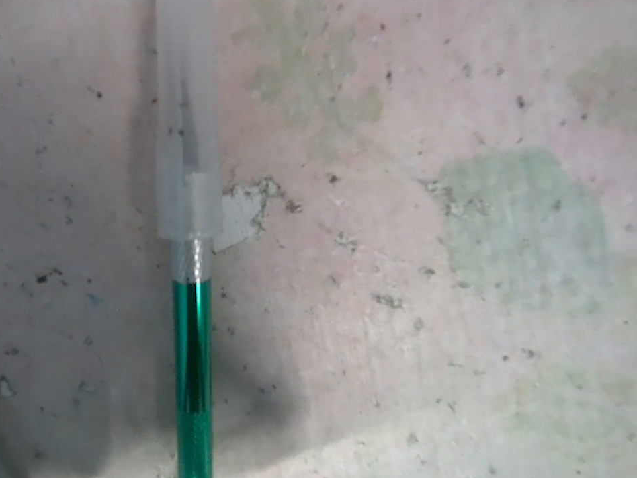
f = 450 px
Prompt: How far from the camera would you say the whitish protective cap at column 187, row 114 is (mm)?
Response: 80 millimetres

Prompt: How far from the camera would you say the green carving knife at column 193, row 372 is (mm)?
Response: 91 millimetres

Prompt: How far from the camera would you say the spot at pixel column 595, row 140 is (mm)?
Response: 109 millimetres

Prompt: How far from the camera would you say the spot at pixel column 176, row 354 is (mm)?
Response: 90 millimetres

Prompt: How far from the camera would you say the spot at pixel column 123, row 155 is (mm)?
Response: 79 millimetres

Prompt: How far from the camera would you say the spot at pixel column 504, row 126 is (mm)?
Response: 102 millimetres

